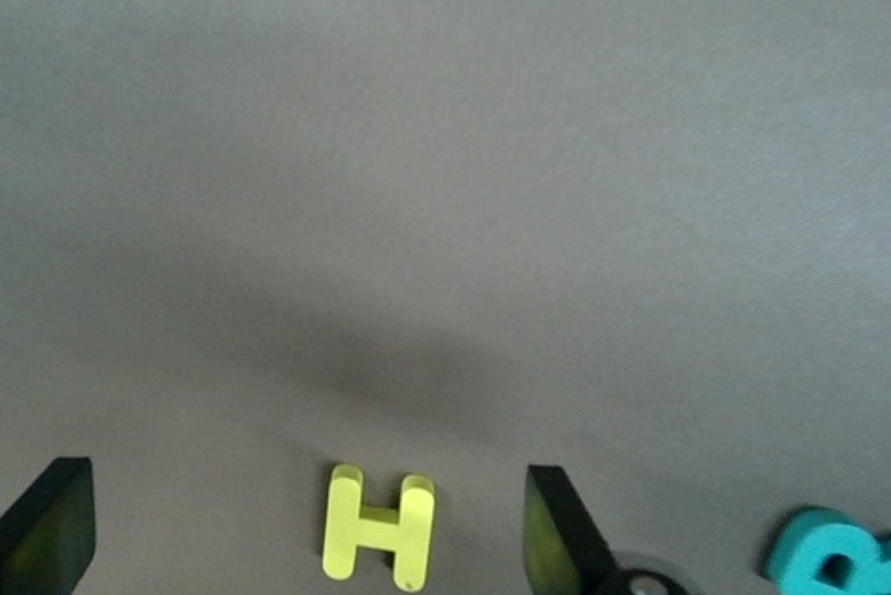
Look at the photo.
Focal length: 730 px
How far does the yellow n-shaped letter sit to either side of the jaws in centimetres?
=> 1.0 centimetres right
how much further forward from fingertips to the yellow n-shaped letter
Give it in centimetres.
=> 3.4 centimetres
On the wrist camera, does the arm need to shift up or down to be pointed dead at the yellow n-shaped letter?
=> down
